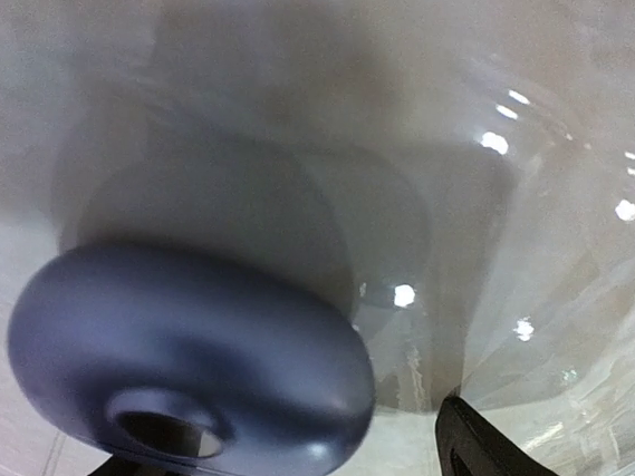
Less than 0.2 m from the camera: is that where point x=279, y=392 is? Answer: Yes
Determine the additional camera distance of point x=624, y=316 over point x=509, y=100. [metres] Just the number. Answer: 0.030
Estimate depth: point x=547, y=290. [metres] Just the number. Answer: 0.065
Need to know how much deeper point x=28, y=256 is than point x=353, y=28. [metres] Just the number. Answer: 0.023
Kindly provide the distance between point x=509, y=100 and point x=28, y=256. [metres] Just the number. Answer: 0.088
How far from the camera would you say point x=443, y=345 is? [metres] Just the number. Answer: 0.075
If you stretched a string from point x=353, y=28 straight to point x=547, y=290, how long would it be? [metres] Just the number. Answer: 0.060
